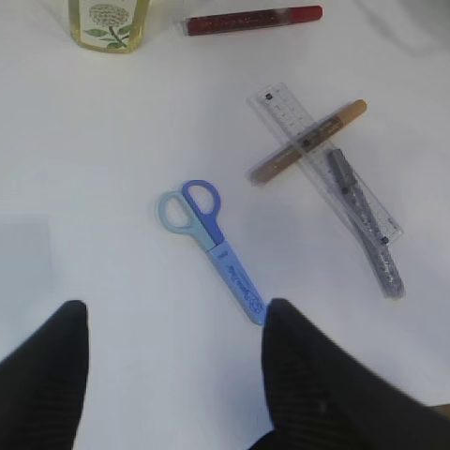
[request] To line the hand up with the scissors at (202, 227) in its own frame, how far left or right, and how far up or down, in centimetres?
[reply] 2.2 cm to the right, 6.7 cm down
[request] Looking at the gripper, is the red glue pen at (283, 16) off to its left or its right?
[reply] right
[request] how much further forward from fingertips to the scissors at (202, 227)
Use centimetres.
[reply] approx. 22.5 cm
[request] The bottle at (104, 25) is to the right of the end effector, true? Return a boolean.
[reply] false
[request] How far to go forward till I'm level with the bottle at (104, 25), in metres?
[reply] approx. 0.280 m
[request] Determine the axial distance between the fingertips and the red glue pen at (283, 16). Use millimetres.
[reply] approx. 354 mm
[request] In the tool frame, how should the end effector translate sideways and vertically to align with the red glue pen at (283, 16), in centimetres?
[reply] 10.0 cm to the right, 8.5 cm up
